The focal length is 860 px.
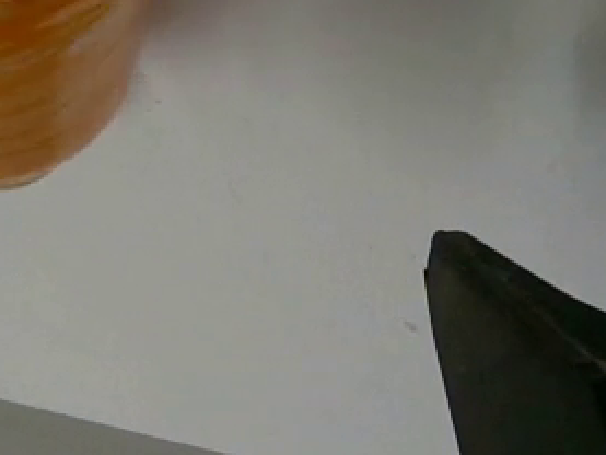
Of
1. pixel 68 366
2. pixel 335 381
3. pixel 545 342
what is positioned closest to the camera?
pixel 545 342

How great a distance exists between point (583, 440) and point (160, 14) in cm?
13.7

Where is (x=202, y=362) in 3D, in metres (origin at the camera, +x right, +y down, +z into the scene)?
(-0.041, 0.053, 0.348)

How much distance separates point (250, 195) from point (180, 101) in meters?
0.04

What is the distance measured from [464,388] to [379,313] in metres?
0.14

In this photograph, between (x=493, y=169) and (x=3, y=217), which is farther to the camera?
(x=3, y=217)

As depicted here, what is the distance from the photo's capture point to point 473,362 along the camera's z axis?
127 millimetres

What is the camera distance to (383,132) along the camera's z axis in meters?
0.20

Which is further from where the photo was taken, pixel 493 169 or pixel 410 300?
pixel 410 300

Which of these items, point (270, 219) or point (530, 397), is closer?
point (530, 397)

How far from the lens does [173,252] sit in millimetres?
281

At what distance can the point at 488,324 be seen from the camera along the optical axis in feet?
0.39

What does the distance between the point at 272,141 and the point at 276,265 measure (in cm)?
6.0

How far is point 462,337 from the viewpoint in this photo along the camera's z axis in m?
0.13

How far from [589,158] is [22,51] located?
0.416ft

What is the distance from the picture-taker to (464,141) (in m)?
0.20

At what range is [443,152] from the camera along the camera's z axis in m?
0.20

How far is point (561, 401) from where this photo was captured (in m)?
0.10

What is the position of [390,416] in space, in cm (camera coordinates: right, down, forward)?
(3.2, 7.1, 33.7)

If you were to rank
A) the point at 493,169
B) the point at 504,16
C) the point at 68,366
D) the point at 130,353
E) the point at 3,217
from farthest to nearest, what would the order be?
the point at 68,366
the point at 130,353
the point at 3,217
the point at 493,169
the point at 504,16

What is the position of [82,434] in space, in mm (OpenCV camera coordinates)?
(-143, 133, 556)

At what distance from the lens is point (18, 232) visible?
0.997 feet

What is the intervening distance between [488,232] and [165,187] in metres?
0.09
